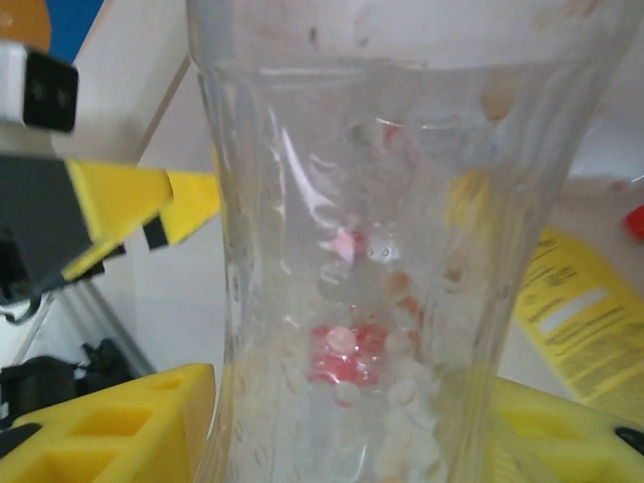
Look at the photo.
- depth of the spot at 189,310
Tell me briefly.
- The spot at 189,310 sits about 19.8 inches away.
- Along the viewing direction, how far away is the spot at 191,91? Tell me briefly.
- The depth is 24.6 inches.
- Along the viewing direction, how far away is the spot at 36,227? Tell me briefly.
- Close to 6.3 inches.
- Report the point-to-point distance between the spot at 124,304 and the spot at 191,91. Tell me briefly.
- It comes to 13.6 inches.
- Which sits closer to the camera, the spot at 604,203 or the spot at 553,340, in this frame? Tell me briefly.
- It's the spot at 553,340.
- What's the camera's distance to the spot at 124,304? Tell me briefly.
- About 23.0 inches from the camera.
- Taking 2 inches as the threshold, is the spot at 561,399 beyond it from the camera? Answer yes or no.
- yes
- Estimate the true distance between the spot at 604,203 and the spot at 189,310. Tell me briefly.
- That's roughly 17.6 inches.
